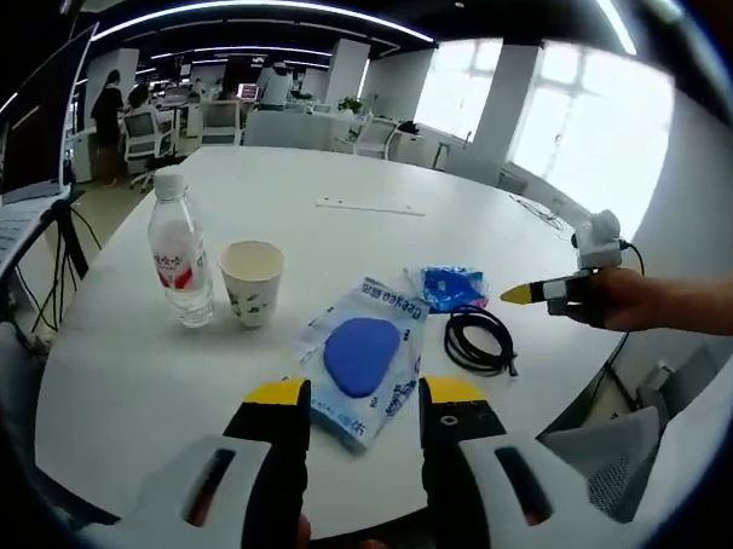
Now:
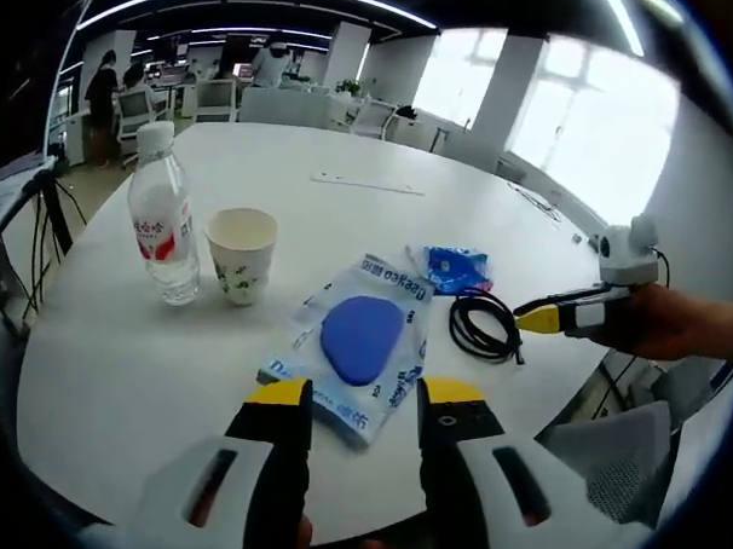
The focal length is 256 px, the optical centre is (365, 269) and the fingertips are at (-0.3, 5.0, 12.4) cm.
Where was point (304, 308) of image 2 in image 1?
[309, 330]
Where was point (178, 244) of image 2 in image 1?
[195, 276]
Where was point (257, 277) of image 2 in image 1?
[266, 303]
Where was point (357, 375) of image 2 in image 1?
[356, 388]
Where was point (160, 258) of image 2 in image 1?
[179, 287]
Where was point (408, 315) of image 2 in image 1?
[404, 333]
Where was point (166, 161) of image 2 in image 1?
[181, 202]
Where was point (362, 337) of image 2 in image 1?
[361, 354]
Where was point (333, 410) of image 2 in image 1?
[334, 419]
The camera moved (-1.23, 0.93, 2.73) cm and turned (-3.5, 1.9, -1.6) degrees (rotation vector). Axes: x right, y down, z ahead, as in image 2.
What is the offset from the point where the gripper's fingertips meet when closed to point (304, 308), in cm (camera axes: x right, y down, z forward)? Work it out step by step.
Same point in image 1: (309, 330)
Lens distortion: small
Corrected for the turn = (309, 330) rotated by (3.5, -1.9, 1.6) degrees = (299, 312)
Disparity in x = 299 − 304 = -5 px, too small to triangulate
Estimated depth ≈ 24.4 cm
Right of the camera ≈ -6.0 cm
Down from the camera ≈ 3.9 cm
Offset = (right, down, depth) − fingertips = (-6.0, 3.9, 24.4) − (-0.3, 5.0, 12.4) = (-5.7, -1.1, 12.0) cm
Between the fingers? no
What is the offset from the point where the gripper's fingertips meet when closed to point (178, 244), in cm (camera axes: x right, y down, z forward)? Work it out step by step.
Same point in image 1: (195, 276)
Lens distortion: too large to triangulate
Estimated depth ≈ 17.1 cm
Right of the camera ≈ -15.6 cm
Down from the camera ≈ -2.0 cm
Offset = (right, down, depth) − fingertips = (-15.6, -2.0, 17.1) − (-0.3, 5.0, 12.4) = (-15.3, -7.0, 4.7) cm
Between the fingers? no
